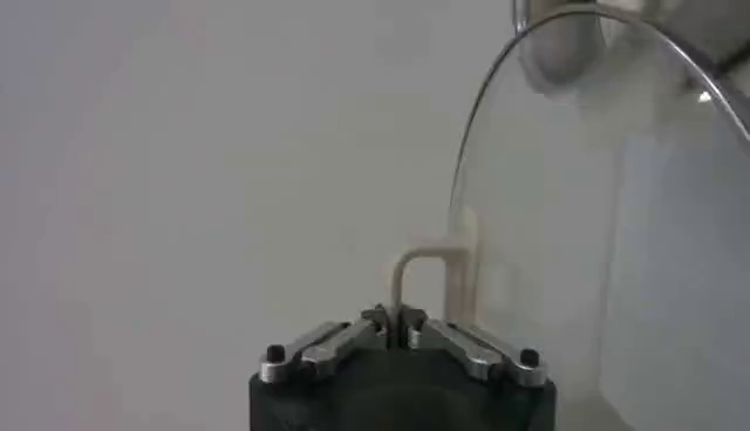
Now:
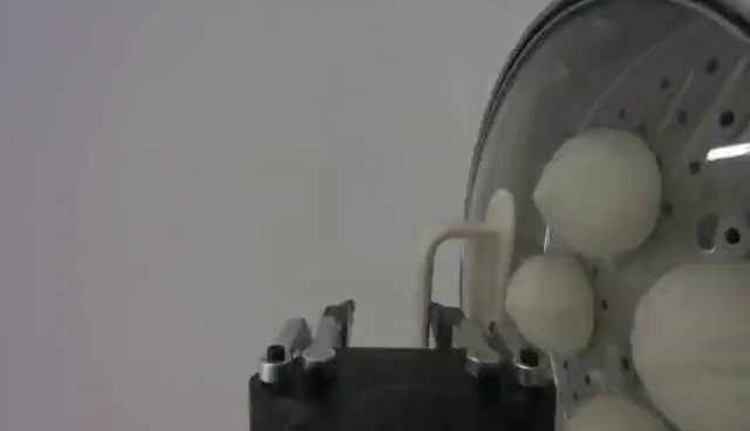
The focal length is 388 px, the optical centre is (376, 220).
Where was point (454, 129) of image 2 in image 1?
out of view
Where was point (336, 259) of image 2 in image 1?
[389, 57]
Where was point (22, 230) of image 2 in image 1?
[109, 25]
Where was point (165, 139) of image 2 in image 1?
out of view
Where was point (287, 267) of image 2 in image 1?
[343, 64]
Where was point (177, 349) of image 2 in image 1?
[246, 140]
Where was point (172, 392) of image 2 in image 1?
[243, 179]
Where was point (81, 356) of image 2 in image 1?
[166, 143]
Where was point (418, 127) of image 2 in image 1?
out of view
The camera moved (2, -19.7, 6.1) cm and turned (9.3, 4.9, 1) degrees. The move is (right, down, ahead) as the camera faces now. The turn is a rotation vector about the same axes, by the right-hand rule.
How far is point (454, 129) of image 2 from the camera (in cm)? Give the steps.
Match in image 1: out of view, so can't triangulate
Estimated depth ≈ 51.6 cm
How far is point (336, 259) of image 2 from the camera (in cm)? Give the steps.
Match in image 1: (389, 57)
Lens distortion: small
Corrected for the turn = (389, 57) rotated by (-9.3, -4.9, -1) degrees = (354, 127)
Disparity in y = 127 - 259 = -132 px
Pixels from centre = 127 - 220 = -93 px
Depth = (focal length * move down - pixels from centre * move ahead) / disparity = (388 * (-19.7) - (-93) * 6.1) / (-132) = (-7643.6 - (-567.3)) / (-132) = -7076.3 / (-132) = 53.6 cm
